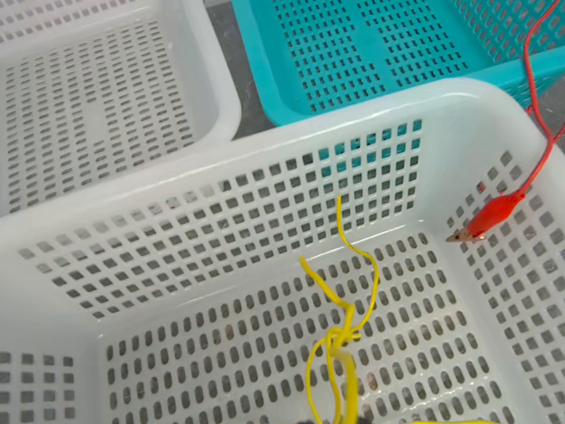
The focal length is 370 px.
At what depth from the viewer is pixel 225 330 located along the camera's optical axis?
276 millimetres

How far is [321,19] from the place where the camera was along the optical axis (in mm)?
430

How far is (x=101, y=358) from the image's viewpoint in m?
0.28

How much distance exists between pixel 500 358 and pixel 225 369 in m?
0.19

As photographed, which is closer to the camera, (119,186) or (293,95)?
(119,186)

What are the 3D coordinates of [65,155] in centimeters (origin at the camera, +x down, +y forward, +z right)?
(-4.9, 38.7, -20.3)

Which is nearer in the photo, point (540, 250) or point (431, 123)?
point (540, 250)

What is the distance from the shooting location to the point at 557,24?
0.931 ft

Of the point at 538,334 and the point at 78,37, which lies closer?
the point at 538,334

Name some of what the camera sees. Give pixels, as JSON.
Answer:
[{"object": "loose thin yellow wire", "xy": [348, 399]}]

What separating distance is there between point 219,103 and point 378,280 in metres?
0.16

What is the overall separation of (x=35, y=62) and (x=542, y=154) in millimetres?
504

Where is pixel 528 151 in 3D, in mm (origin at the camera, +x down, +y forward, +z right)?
(-32, 197, 138)

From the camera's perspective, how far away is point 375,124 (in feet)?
0.73

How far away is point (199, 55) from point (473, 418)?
0.976ft

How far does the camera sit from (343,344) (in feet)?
0.86

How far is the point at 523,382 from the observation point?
22.1 centimetres

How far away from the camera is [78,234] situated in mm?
229
